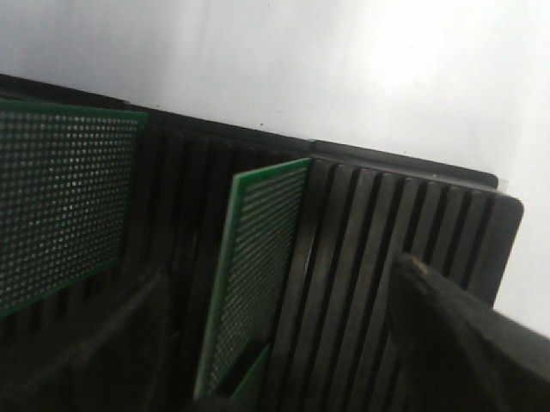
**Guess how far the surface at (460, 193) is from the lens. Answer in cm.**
17.0 centimeters

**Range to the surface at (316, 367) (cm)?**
17.7 centimeters

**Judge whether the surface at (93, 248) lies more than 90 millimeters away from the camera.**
yep

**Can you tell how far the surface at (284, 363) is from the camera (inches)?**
7.0 inches

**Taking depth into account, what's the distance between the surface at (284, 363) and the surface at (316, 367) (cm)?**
1.3 centimeters

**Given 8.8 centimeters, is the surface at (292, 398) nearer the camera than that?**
nope

